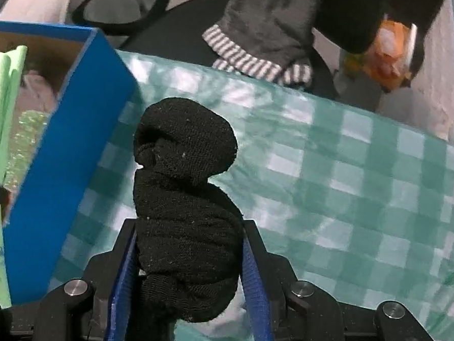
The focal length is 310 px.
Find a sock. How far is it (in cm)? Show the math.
Pixel: (188, 224)
Endpoints: (136, 229), (242, 234)
Apparent span = sqrt((242 - 136)**2 + (234 - 229)**2) = 106 px
True span ~ 3.5 cm
Distance from the camera = focal length * true span / apparent span = 310 * 3.5 / 106 = 10.2 cm
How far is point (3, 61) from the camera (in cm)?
16.2
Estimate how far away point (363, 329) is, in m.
0.062
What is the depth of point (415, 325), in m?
0.054
